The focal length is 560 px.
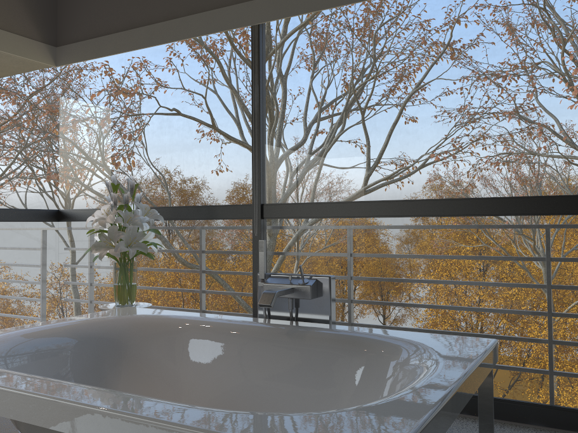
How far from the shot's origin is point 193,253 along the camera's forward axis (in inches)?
634

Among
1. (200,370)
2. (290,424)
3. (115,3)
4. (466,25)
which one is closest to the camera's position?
(290,424)

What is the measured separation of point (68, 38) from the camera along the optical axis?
424cm

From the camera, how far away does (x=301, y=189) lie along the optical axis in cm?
506

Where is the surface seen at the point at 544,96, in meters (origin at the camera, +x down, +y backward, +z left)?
(-0.93, -4.35, -1.98)

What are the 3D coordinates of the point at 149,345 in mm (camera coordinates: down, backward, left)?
(625, -2726, 675)

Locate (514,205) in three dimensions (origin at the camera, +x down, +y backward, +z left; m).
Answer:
(-0.05, -2.73, -1.09)

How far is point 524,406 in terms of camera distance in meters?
2.71

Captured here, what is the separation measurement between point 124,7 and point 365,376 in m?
3.10

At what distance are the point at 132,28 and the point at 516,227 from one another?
413 cm

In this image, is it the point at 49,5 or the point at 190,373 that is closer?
the point at 190,373

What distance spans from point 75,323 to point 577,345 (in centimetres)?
470

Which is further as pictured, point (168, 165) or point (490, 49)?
point (168, 165)

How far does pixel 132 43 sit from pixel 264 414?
127 inches

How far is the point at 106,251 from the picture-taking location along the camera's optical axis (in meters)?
3.19

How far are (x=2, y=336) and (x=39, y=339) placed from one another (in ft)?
0.52

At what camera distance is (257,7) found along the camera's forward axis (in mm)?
3403

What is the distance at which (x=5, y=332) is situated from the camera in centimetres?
240

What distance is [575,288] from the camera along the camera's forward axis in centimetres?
554

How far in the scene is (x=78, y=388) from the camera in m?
1.57

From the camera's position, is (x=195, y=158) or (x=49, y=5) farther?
(x=195, y=158)

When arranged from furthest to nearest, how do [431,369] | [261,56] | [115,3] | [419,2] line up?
[419,2]
[115,3]
[261,56]
[431,369]

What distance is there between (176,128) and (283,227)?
68.1 inches
